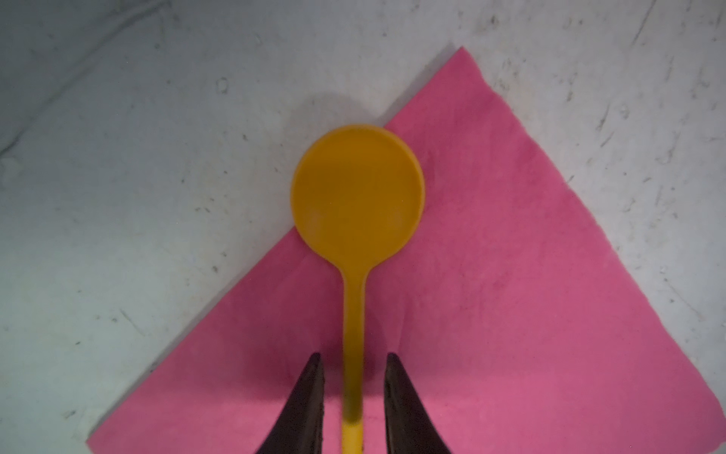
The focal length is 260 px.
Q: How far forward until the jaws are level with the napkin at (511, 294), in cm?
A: about 1.4 cm
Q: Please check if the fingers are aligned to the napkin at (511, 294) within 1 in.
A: no
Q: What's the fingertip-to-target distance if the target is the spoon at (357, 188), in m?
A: about 0.063 m
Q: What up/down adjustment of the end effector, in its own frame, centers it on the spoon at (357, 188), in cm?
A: 6.1 cm up
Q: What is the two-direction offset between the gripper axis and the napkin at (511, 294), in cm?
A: 6.0 cm right; 2.1 cm up
